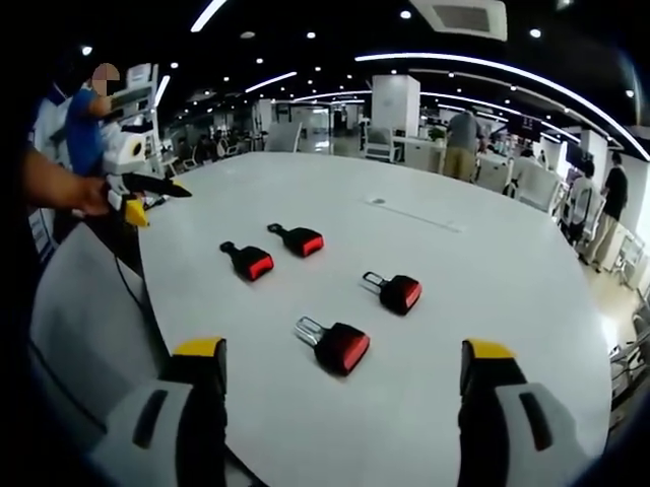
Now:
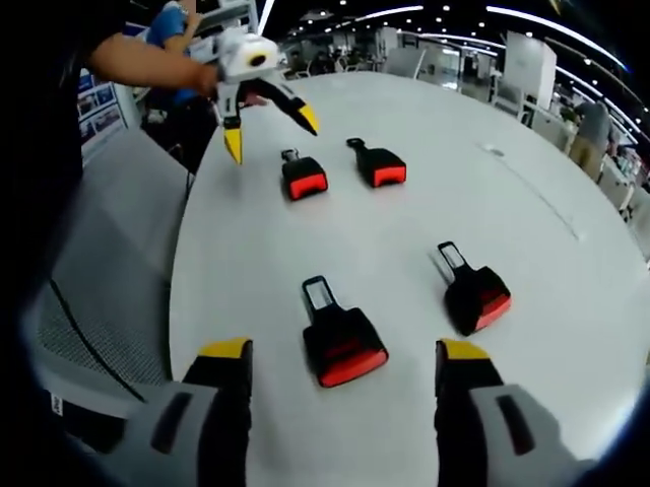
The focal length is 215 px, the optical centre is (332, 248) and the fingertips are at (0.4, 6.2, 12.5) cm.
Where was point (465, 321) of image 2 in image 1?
[399, 307]
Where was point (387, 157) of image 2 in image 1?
[306, 233]
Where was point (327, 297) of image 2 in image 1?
[314, 325]
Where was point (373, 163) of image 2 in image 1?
[298, 240]
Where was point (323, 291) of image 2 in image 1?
[310, 323]
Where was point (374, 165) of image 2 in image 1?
[300, 242]
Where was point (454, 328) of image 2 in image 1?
[394, 313]
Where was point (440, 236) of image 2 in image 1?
[361, 271]
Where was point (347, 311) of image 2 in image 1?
[333, 324]
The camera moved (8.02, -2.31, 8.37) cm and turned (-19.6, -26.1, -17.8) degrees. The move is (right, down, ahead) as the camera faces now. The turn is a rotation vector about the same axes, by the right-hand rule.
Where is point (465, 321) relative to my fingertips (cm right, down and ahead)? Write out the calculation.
Same point in image 1: (399, 307)
Lens distortion: too large to triangulate
Estimated depth: about 13.6 cm
Right of the camera: about 10.3 cm
Down from the camera: about 5.7 cm
Offset = (right, down, depth) - fingertips = (10.3, 5.7, 13.6) - (0.4, 6.2, 12.5) = (9.9, -0.5, 1.1) cm
Is that point where the fingertips would close? no
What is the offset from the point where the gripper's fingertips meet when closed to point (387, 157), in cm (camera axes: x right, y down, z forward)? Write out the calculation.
Same point in image 1: (306, 233)
Lens distortion: too large to triangulate
Estimated depth: about 25.2 cm
Right of the camera: about 7.0 cm
Down from the camera: about -11.6 cm
Offset = (right, down, depth) - fingertips = (7.0, -11.6, 25.2) - (0.4, 6.2, 12.5) = (6.6, -17.8, 12.7) cm
Is that point where the fingertips would close? no
